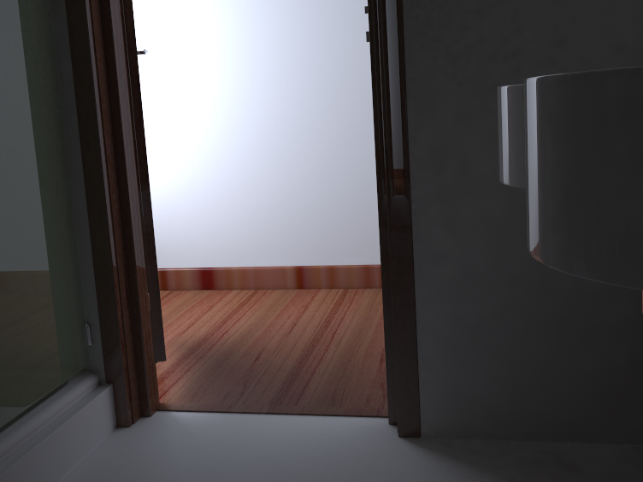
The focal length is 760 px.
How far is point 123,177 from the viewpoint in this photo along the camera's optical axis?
2.07m

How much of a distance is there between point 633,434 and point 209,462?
40.4 inches

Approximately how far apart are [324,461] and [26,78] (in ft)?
3.89

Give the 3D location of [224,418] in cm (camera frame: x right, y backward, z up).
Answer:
(-28, -215, -50)

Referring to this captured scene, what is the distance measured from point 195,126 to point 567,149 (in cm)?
308

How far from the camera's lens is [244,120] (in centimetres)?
352

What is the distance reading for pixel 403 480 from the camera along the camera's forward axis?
69.0 inches

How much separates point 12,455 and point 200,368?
3.03 feet

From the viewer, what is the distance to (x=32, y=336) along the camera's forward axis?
1.82 meters

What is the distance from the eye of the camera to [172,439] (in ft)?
6.65

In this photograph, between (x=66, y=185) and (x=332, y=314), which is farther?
(x=332, y=314)

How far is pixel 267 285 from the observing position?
363 centimetres

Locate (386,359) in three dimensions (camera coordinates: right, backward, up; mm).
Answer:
(172, -2024, -313)

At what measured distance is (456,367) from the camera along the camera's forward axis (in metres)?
1.92

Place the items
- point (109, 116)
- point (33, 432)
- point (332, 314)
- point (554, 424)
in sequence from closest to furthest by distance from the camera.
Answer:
point (33, 432) → point (554, 424) → point (109, 116) → point (332, 314)

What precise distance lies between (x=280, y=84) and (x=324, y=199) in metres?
0.57

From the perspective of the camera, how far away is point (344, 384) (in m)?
2.35

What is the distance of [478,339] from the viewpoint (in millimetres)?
1893

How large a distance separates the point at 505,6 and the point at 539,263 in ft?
1.98

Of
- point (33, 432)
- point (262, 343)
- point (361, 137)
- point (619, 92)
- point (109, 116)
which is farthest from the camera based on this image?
point (361, 137)

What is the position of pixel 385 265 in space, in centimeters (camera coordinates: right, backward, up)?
(16, -198, -6)

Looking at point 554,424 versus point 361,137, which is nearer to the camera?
point 554,424

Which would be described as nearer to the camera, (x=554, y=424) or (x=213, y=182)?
(x=554, y=424)
